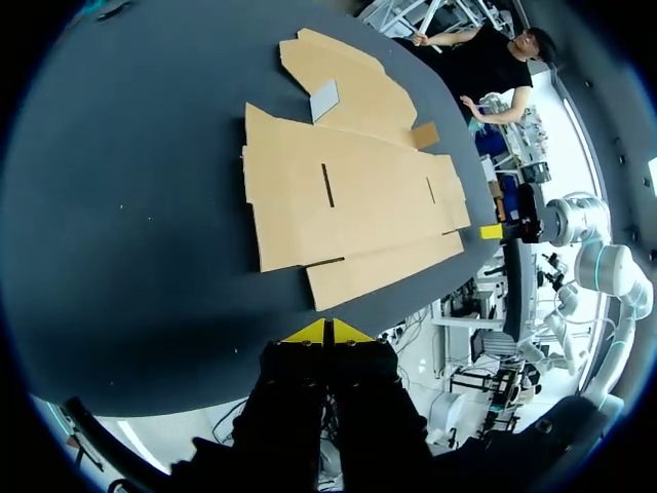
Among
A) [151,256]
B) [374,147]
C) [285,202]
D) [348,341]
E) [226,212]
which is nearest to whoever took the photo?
[348,341]

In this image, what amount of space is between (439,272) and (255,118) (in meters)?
0.30

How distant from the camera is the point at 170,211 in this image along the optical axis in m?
0.12

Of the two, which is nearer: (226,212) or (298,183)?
(226,212)

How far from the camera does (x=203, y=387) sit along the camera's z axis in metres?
0.11

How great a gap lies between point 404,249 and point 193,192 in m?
0.22

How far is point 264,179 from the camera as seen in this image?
0.16 metres

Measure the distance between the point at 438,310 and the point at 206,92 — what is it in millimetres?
1773

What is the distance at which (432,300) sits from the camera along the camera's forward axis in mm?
273

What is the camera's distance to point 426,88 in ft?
1.40

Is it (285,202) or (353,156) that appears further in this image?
(353,156)

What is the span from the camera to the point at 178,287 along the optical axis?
11.9cm

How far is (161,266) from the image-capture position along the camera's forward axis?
114 millimetres

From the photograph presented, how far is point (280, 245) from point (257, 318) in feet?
0.19

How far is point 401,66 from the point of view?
378 millimetres

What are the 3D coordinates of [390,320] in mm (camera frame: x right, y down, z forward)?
(66, 88, 223)

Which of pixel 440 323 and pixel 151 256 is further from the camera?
pixel 440 323

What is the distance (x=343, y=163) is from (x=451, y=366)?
2.07 m

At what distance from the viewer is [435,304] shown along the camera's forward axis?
58.56 inches

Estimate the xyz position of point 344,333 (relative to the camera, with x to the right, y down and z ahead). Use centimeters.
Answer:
(0.6, 4.2, 9.3)

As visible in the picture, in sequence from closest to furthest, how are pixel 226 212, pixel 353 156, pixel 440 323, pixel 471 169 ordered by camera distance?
pixel 226 212 → pixel 353 156 → pixel 471 169 → pixel 440 323

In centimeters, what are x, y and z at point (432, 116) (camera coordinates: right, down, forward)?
(22.8, -28.0, 38.8)

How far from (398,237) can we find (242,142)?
190 mm
